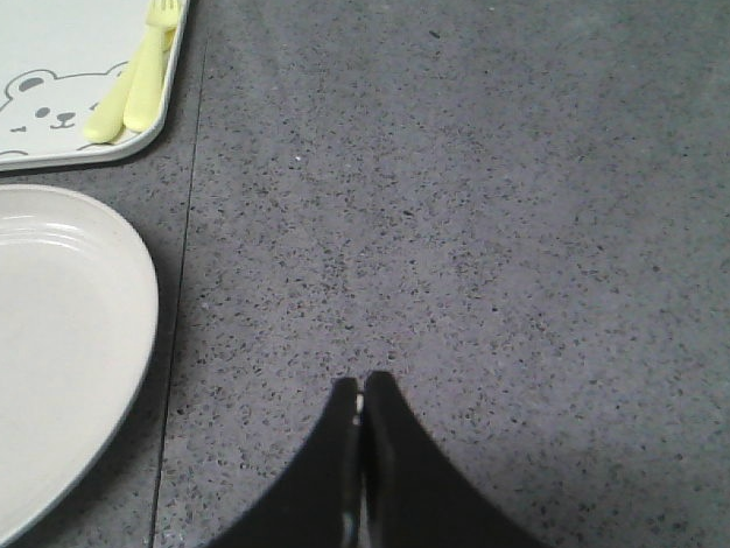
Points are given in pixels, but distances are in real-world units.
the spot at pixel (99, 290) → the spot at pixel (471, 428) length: 19.5 cm
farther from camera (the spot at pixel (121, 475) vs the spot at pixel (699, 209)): The spot at pixel (699, 209)
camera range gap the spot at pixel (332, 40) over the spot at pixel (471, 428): 18.0 cm
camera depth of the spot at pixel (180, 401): 26.1 cm
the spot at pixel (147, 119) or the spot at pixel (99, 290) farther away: The spot at pixel (147, 119)
